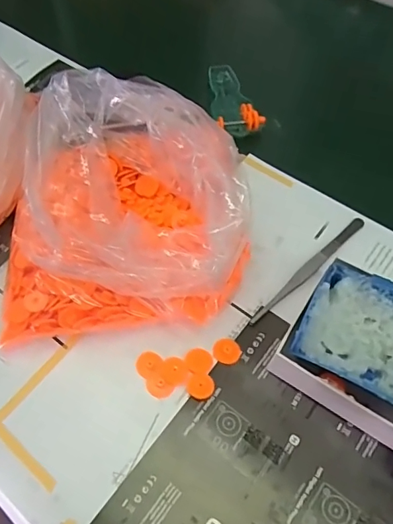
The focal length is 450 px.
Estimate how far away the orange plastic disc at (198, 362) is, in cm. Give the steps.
Edges: (184, 360), (213, 360)
True size parallel to the image plane ≈ 2.4 cm
Size in the image = 213 - 184 = 29 px
Distance = focal length · true size / size in the image = 450 · 2.4 / 29 = 37.2 cm
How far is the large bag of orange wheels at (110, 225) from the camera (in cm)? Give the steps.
Edges: (99, 68), (99, 331)
True size parallel to the image plane ≈ 23.9 cm
Size in the image = 331 - 68 = 263 px
Distance = focal length · true size / size in the image = 450 · 23.9 / 263 = 40.9 cm
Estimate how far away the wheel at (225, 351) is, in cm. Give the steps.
Edges: (212, 351), (241, 351)
True size parallel to the image plane ≈ 2.4 cm
Size in the image = 241 - 212 = 29 px
Distance = focal length · true size / size in the image = 450 · 2.4 / 29 = 37.2 cm
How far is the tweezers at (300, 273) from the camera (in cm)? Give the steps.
Edges: (251, 325), (360, 218)
True size parallel to the image plane ≈ 13.9 cm
Size in the image = √((360 - 251)² + (325 - 218)²) = 153 px
Distance = focal length · true size / size in the image = 450 · 13.9 / 153 = 40.9 cm
